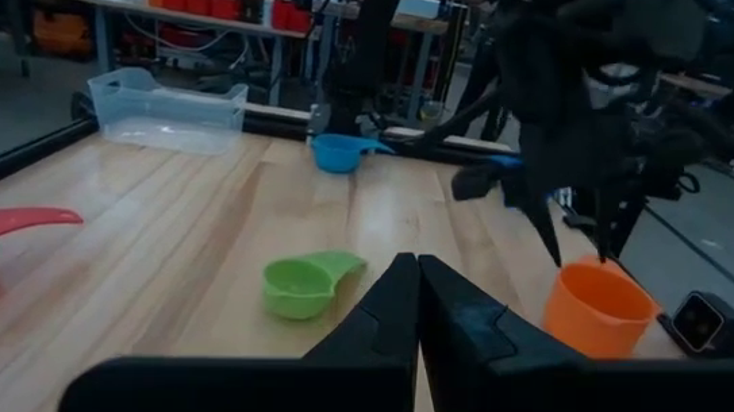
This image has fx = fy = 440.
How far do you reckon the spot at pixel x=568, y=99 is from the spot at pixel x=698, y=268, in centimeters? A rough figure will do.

Just about 283 cm.

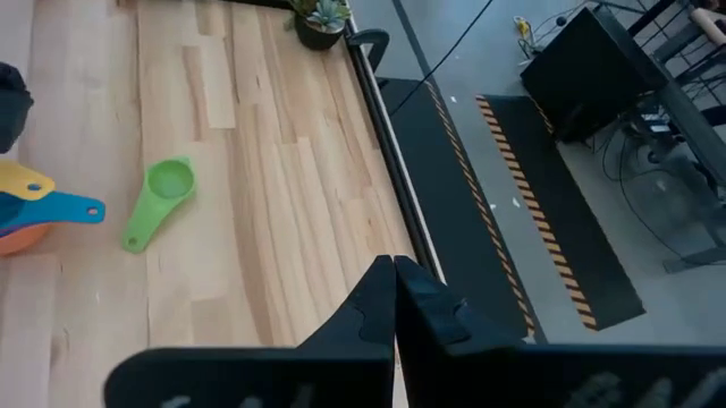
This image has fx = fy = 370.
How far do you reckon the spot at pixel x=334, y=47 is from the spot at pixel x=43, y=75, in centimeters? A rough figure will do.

Just about 49 cm.

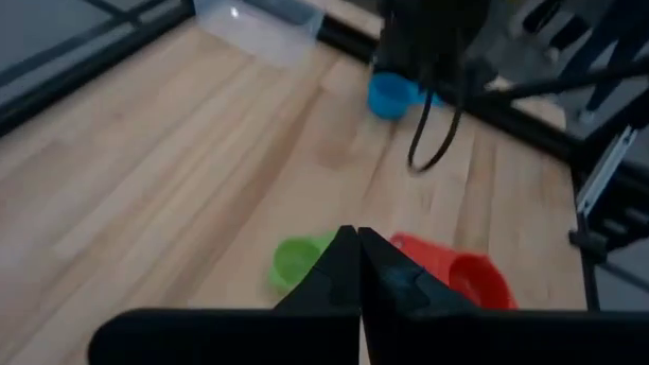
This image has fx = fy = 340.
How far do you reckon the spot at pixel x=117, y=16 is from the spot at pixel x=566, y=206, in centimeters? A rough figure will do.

Just about 216 cm.

